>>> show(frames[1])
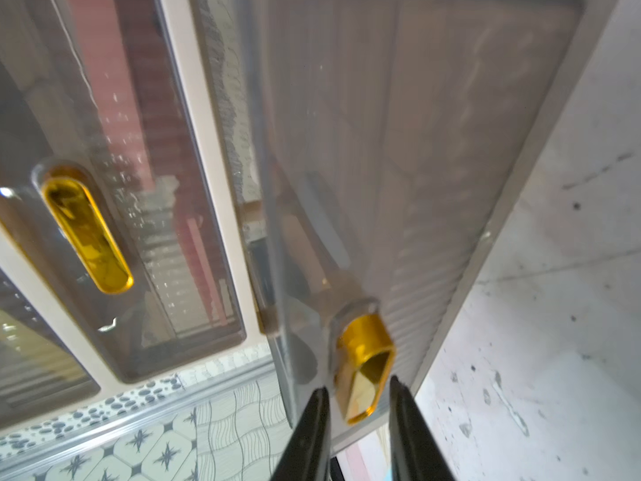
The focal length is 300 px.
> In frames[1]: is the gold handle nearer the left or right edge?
left
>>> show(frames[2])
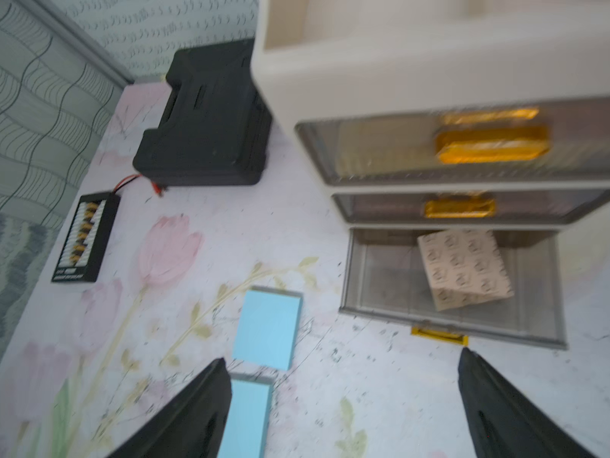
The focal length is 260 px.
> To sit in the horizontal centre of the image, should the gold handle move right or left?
left
